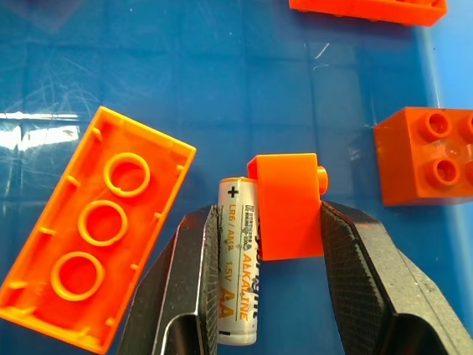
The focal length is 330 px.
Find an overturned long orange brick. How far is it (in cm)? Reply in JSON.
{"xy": [94, 239], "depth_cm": 9.6}
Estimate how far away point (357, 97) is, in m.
0.138
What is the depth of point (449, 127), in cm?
11.3
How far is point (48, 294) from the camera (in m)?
0.092
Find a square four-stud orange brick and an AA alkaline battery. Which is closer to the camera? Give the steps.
Square four-stud orange brick: pixel (433, 155), depth ≈ 11.4 cm
AA alkaline battery: pixel (237, 263), depth ≈ 9.3 cm
Compare the depths: 9.3 < 11.4
Answer: AA alkaline battery
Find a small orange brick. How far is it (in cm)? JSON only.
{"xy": [288, 206], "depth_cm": 9.8}
